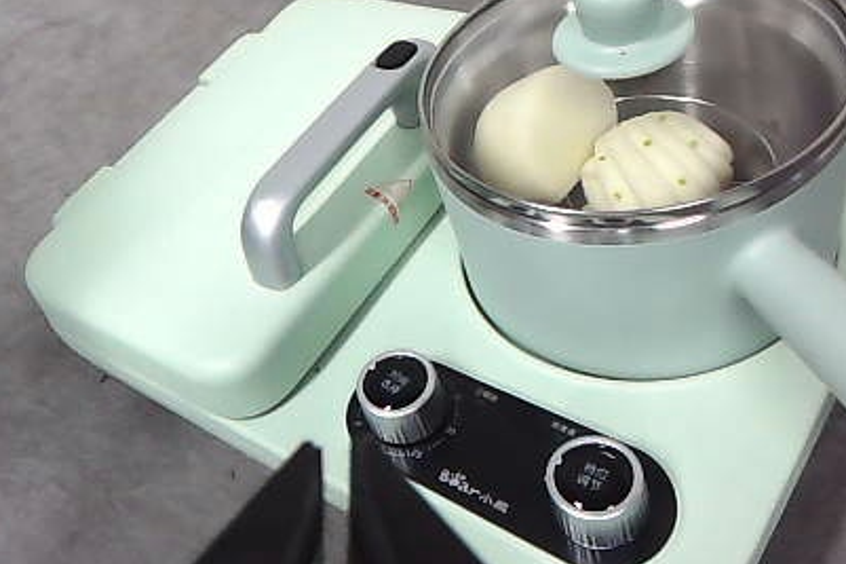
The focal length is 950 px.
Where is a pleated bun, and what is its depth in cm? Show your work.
Position in the image: (657, 159)
Edge pixels: (582, 170), (730, 151)
Size in the image = √((730 − 582)² + (170 − 151)²) = 149 px
Real size ≈ 5.4 cm
Depth = focal length × real size ÷ size in the image = 950 × 5.4 ÷ 149 = 34.4 cm
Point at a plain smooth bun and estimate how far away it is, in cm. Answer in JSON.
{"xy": [545, 129], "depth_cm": 38.3}
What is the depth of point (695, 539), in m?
0.319
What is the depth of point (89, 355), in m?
0.479
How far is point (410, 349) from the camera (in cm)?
40.8
